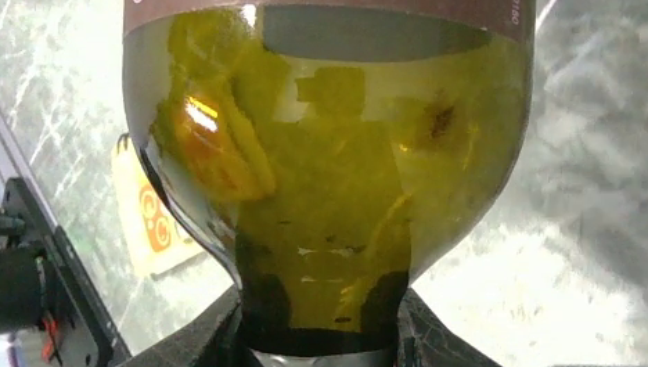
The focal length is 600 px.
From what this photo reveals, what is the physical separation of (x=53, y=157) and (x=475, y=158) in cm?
43.6

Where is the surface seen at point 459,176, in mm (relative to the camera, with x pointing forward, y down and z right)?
(94, -1, 21)

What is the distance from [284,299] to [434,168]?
1.32 inches

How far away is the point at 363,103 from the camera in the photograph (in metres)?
0.086

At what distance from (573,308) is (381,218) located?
0.118 m

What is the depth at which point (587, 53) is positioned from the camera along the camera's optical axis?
7.05 inches

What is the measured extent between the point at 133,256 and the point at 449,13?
0.314 meters

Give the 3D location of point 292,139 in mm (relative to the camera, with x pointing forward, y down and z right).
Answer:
(87, -6, -4)

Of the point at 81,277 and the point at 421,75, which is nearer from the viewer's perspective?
the point at 421,75

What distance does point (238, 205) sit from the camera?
94 millimetres

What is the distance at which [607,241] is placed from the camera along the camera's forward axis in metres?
0.174

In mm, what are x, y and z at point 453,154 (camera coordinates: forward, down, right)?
(92, -4, 20)

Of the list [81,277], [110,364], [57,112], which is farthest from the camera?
[57,112]

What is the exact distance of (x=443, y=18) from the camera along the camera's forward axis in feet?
0.286

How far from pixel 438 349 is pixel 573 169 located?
11.0cm

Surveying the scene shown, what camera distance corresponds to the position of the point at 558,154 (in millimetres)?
185

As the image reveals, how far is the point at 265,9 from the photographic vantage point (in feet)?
0.273

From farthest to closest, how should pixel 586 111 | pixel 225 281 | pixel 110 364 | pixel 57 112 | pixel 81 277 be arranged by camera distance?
pixel 57 112
pixel 81 277
pixel 110 364
pixel 225 281
pixel 586 111

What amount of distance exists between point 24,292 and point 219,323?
379 mm

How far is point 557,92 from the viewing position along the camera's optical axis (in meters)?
0.186

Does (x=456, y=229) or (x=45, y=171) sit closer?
(x=456, y=229)

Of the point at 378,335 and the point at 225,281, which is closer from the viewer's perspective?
the point at 378,335

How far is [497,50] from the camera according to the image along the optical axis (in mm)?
93
